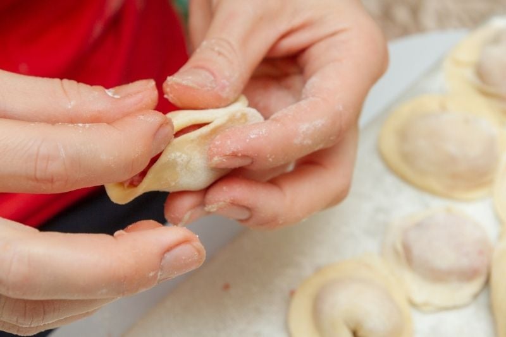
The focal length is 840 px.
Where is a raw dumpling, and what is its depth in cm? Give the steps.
Position in the image: (186, 153)
Edge pixels: (118, 203), (247, 103)
Apparent span = sqrt((247 - 118)**2 + (203 - 103)**2) = 163 px
True span ~ 4.9 cm
Distance from the camera = focal length * true span / apparent span = 840 * 4.9 / 163 = 25.3 cm
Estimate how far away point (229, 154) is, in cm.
24.5
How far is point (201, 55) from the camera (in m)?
0.258
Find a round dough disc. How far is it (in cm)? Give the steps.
Position in the image: (443, 145)
Edge pixels: (381, 130), (499, 159)
Apparent span = sqrt((499 - 381)**2 + (159 - 130)**2) = 122 px
True span ~ 5.3 cm
Distance from the camera = focal length * true span / apparent span = 840 * 5.3 / 122 = 36.5 cm
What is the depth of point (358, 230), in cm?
34.3
